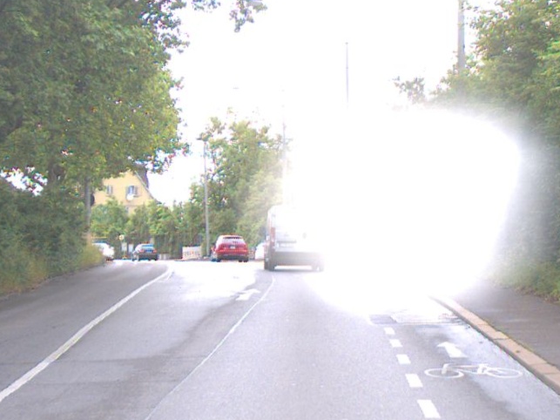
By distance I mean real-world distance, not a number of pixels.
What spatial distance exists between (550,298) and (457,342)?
7.55 m

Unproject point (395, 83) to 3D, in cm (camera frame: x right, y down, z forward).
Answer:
(466, -483, 5627)

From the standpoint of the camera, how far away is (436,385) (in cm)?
1315

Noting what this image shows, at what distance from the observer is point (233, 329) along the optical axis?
1981 cm

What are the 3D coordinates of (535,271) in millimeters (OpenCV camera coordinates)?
(4912, 1120, 26976)

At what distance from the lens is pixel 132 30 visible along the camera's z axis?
40.4m

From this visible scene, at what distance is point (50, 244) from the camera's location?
137 feet

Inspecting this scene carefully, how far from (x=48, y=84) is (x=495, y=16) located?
10924 mm

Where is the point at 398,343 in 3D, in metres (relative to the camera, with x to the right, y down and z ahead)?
(1.46, 1.56, 17.20)

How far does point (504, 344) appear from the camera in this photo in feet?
54.8

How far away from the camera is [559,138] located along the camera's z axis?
24607 millimetres

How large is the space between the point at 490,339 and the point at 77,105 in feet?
76.2

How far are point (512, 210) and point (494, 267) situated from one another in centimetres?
150

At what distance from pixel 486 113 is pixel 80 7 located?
31.5ft

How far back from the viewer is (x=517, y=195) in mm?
33063

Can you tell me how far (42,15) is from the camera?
32.3 meters

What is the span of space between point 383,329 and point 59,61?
64.5ft

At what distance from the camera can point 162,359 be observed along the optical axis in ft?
52.8
